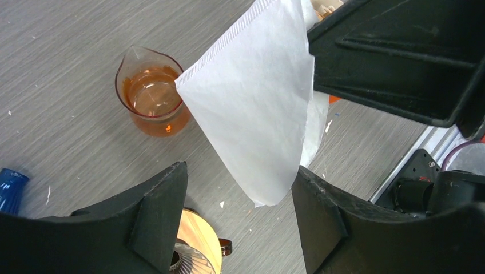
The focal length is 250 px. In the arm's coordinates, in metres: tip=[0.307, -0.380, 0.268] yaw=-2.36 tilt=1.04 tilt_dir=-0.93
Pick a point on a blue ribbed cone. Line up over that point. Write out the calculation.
Blue ribbed cone: at (14, 180)
Going straight down, the gripper lands at: (238, 168)
Gap right in the image ≈ -0.235 m
Gap up in the image ≈ -0.012 m
Image right, in the arm's axes = (cos(yaw), sin(yaw)) = (cos(-2.36), sin(-2.36)) = (-0.710, -0.704)
Image up, in the arm's axes = (-sin(yaw), cos(yaw)) = (0.704, -0.710)
Move = gap right * image right + gap up * image up = -0.235 * (-0.710, -0.704) + (-0.012) * (0.704, -0.710) = (0.158, 0.174) m
Target = tip + move = (0.307, -0.380) + (0.158, 0.174) = (0.465, -0.206) m
Length of the move = sqrt(0.158^2 + 0.174^2) = 0.235 m
Already lined up (within 0.02 m)? 0.235 >= 0.02, so no
